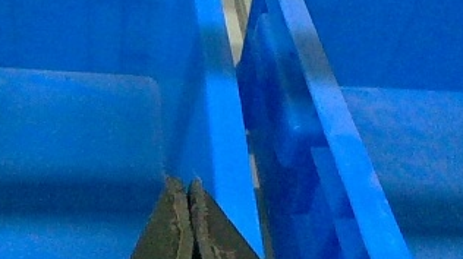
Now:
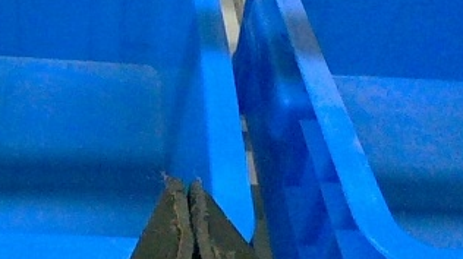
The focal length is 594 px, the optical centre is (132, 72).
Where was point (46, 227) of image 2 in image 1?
[42, 251]
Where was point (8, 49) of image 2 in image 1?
[3, 60]
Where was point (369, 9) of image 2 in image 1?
[378, 19]
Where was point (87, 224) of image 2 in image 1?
[84, 248]
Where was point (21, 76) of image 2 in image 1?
[16, 89]
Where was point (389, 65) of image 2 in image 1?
[397, 76]
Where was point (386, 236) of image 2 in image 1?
out of view
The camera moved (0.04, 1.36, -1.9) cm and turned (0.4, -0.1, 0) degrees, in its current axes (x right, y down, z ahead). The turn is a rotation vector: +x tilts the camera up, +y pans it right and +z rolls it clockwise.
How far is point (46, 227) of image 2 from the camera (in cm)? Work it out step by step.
Match in image 1: (42, 251)
Lens distortion: small
Corrected for the turn = (42, 251) rotated by (-0.4, 0.1, 0) degrees = (43, 255)
Disparity in y = 255 - 227 = 28 px
Pixels from centre = 255 - 72 = 183 px
Depth = (focal length * move down - pixels from centre * move ahead) / disparity = (594 * 1.36 - 183 * (-1.9)) / 28 = (807.84 - (-347.7)) / 28 = 1155.54 / 28 = 41.3 cm
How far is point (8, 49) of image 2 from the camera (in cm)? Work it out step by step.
Match in image 1: (3, 60)
Lens distortion: small
Corrected for the turn = (3, 60) rotated by (-0.4, 0.1, 0) degrees = (4, 64)
Disparity in y = 64 - 49 = 15 px
Pixels from centre = 64 - 72 = -8 px
Depth = (focal length * move down - pixels from centre * move ahead) / disparity = (594 * 1.36 - (-8) * (-1.9)) / 15 = (807.84 - 15.2) / 15 = 792.64 / 15 = 52.8 cm
